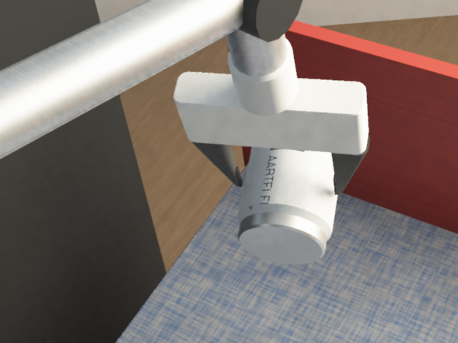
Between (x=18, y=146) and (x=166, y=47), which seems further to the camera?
(x=166, y=47)

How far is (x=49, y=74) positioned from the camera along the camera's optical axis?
19.96 inches

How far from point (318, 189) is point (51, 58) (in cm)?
37.0

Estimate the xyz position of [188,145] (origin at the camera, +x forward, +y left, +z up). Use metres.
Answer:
(2.610, 0.111, 0.072)

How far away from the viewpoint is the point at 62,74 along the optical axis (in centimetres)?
51.0

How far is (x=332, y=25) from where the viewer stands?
2.890 metres

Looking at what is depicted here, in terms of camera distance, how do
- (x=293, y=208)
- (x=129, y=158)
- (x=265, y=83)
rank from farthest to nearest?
(x=129, y=158) → (x=293, y=208) → (x=265, y=83)

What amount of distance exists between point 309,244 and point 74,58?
14.43 inches

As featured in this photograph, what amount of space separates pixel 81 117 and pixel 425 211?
517mm

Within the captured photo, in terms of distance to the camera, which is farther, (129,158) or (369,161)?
(129,158)

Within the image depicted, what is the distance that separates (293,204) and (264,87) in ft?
0.533

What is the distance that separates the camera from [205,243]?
1280 mm

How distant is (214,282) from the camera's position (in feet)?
4.050

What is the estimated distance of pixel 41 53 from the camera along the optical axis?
20.51 inches

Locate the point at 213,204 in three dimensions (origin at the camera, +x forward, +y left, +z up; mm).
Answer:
(2457, 40, -84)

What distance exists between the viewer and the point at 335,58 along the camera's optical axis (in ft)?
3.725

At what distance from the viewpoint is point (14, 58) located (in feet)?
4.019

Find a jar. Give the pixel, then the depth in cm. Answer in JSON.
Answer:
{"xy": [287, 205], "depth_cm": 81.4}
